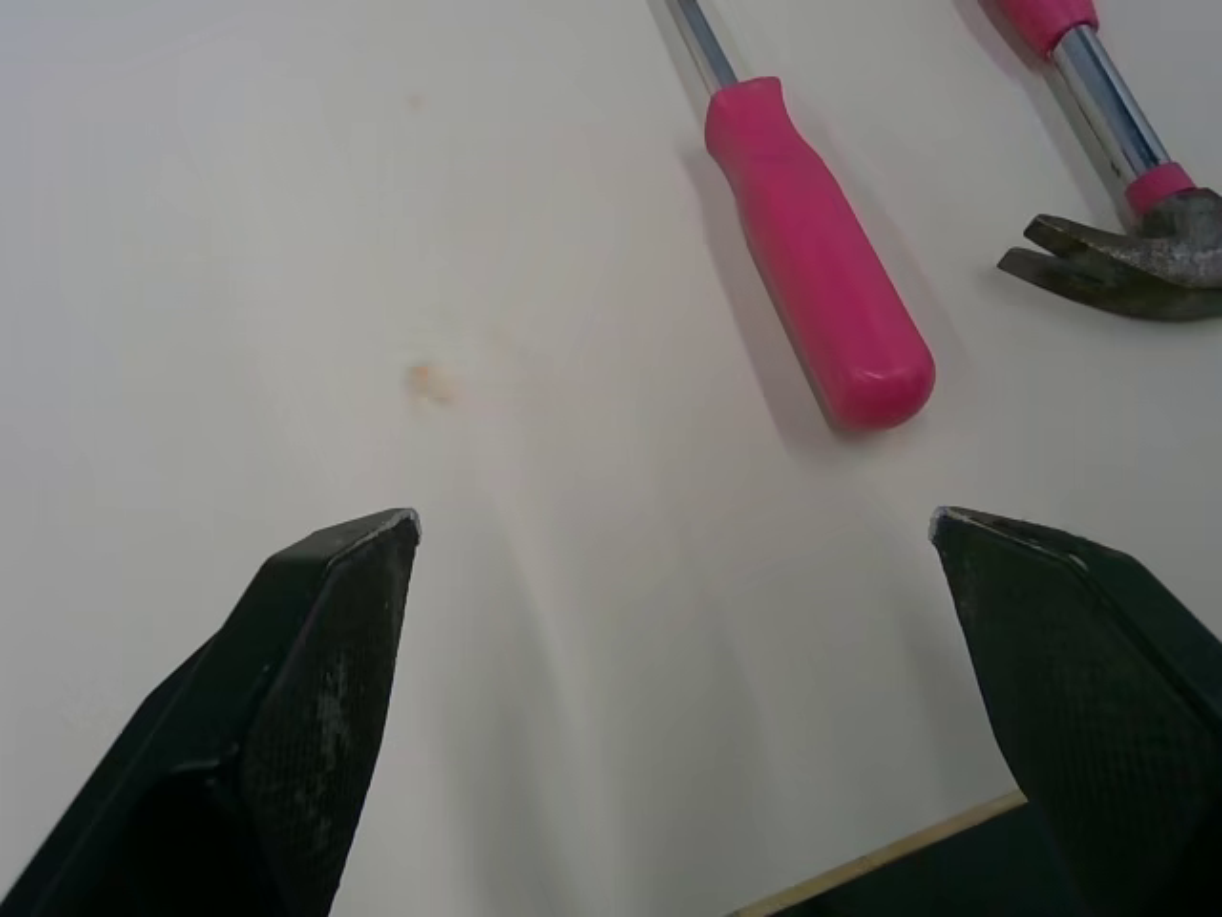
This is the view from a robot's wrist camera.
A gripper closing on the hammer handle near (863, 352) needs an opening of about 2.2 centimetres.
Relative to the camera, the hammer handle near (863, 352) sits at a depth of 14.7 centimetres.
